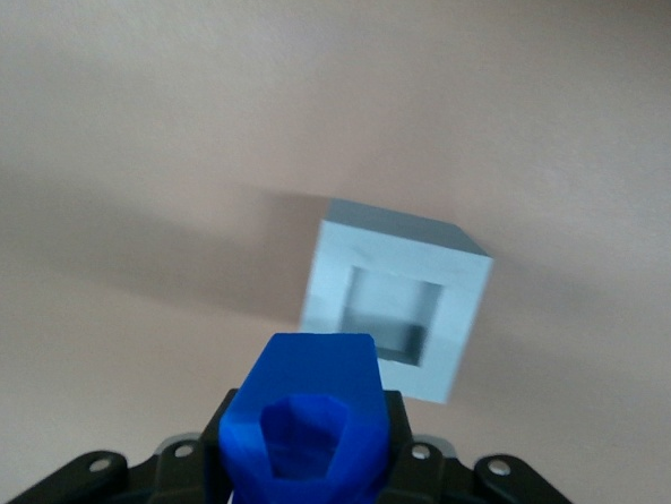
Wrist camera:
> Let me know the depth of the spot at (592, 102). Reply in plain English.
Along the camera's viewing axis, the spot at (592, 102) is 27.5cm out.
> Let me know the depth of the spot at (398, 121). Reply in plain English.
Along the camera's viewing axis, the spot at (398, 121) is 28.0cm out.
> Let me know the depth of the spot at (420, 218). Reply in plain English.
Along the camera's viewing axis, the spot at (420, 218) is 29.0cm out.
